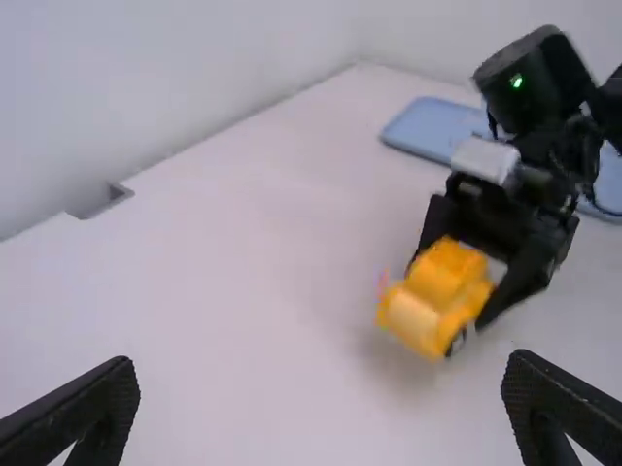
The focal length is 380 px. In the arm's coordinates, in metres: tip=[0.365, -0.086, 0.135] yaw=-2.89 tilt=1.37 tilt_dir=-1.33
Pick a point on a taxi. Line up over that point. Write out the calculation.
Taxi: pixel (437, 291)
Where the gripper would land: below the picture
Error right in the picture ≈ 0.085 m
Error up in the picture ≈ 0.126 m
Picture right, in the arm's axes = (cos(yaw), sin(yaw)) = (cos(-2.89), sin(-2.89)) = (-0.969, -0.249)
Picture up, in the arm's axes = (-sin(yaw), cos(yaw)) = (0.249, -0.969)
Move = error right × picture right + error up × picture up = 0.085 × (-0.969, -0.249) + 0.126 × (0.249, -0.969) = (-0.051, -0.143) m
New position = tip + move = (0.365, -0.086) + (-0.051, -0.143) = (0.314, -0.229) m
Length of the move = √((-0.051)² + (-0.143)²) = 0.152 m
Lined up before moving (within 0.02 m)? 0.152 ≥ 0.02, so no
